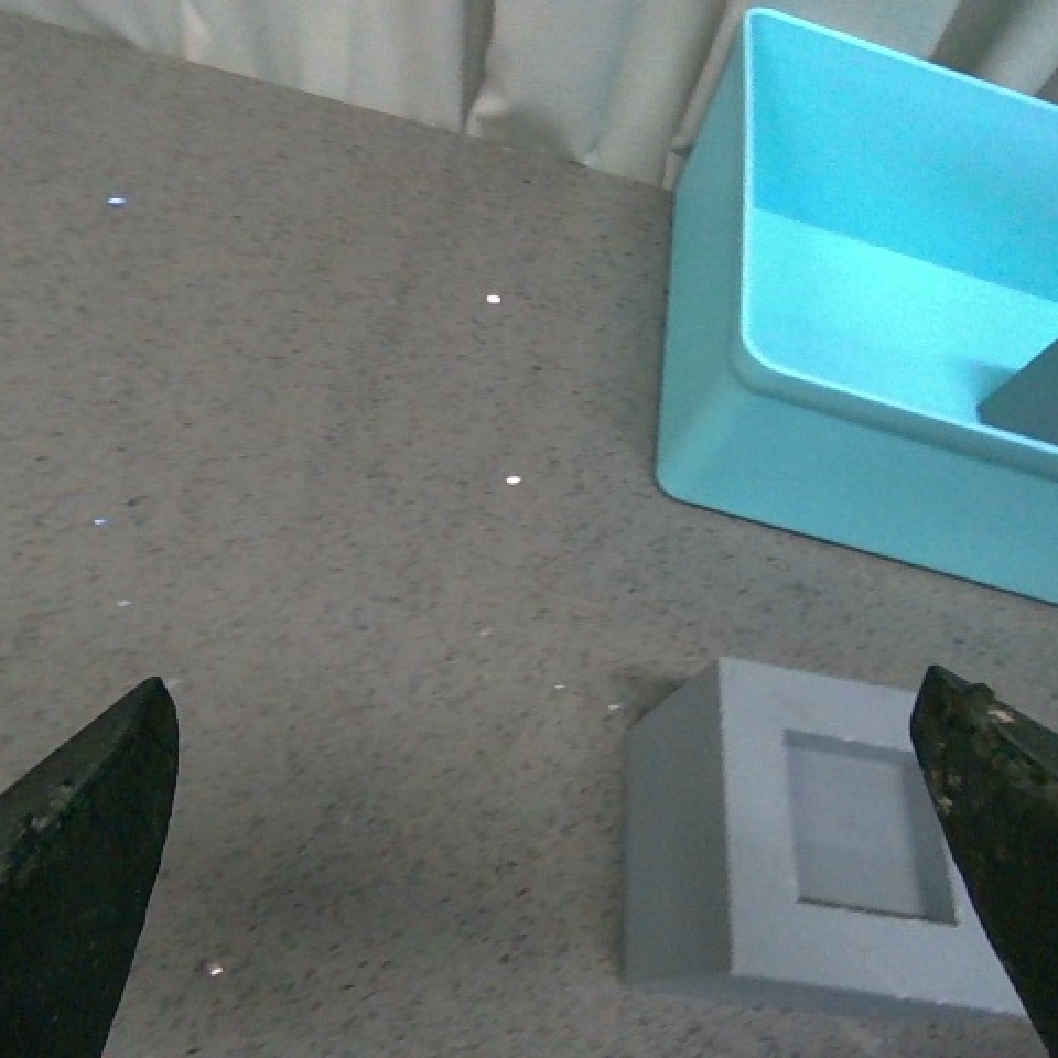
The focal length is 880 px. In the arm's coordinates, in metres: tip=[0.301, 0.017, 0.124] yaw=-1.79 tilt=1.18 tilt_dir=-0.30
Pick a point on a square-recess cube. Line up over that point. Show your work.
Square-recess cube: at (792, 871)
Going straight down, the gripper lands at: (340, 1019)
Gap right in the image ≈ 0.115 m
Gap up in the image ≈ 0.029 m
Image right, in the arm's axes = (cos(yaw), sin(yaw)) = (cos(-1.79), sin(-1.79)) = (-0.217, -0.976)
Image up, in the arm's axes = (-sin(yaw), cos(yaw)) = (0.976, -0.217)
Move = gap right * image right + gap up * image up = 0.115 * (-0.217, -0.976) + 0.029 * (0.976, -0.217) = (0.003, -0.119) m
New position = tip + move = (0.301, 0.017) + (0.003, -0.119) = (0.304, -0.102) m
Distance to move = sqrt(0.003^2 + (-0.119)^2) = 0.119 m
Already lined up (within 0.02 m)? 0.119 >= 0.02, so no
